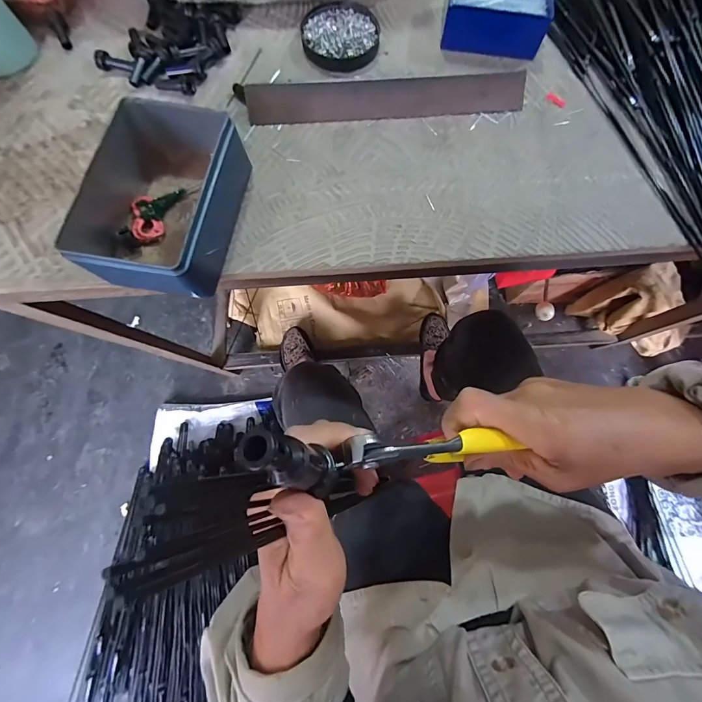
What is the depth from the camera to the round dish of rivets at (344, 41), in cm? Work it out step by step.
Opposite edges: (300, 34), (380, 34)
Physical span across the view ~ 8.8 cm
Apparent span = 380 - 300 = 80 px
Focal length ~ 360 px
Distance = focal length * physical span / apparent span = 360 * 8.8 / 80 = 39.6 cm
